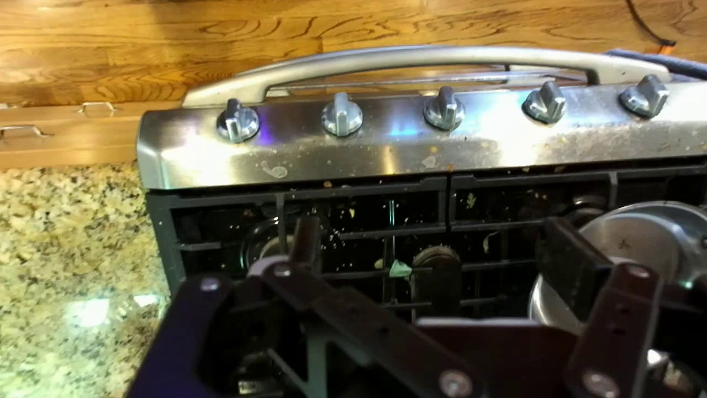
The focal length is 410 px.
**Question:** Which is the closer of the two, the spot at (344,98) or the spot at (15,34)? Answer in a sentence.
**Answer:** Of the spot at (344,98) and the spot at (15,34), the one in front from the camera's view is the spot at (344,98).

**Question:** Depth to the spot at (5,196), please. Answer in a sentence.
**Answer:** The depth of the spot at (5,196) is 47.8 cm.

**Question:** between the spot at (488,300) and the spot at (545,336) which is further from camera
Answer in a sentence.
**Answer:** For the spot at (488,300) versus the spot at (545,336), the deeper object is the spot at (488,300).

**Question:** The spot at (188,292) vs the spot at (263,33): is the first one nearer the camera?
**Answer:** Yes

